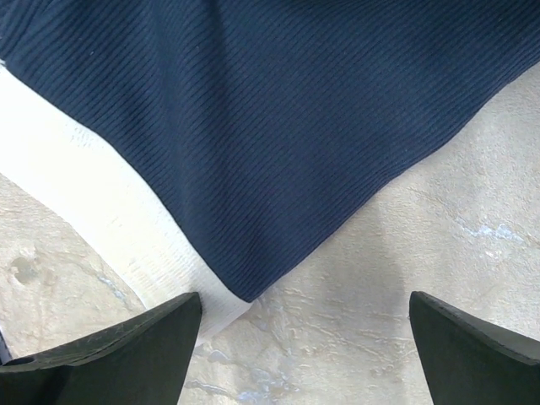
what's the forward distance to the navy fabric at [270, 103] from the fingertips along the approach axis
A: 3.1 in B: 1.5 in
B: 1.5 in
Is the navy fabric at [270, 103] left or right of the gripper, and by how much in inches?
Left 0.4 in.
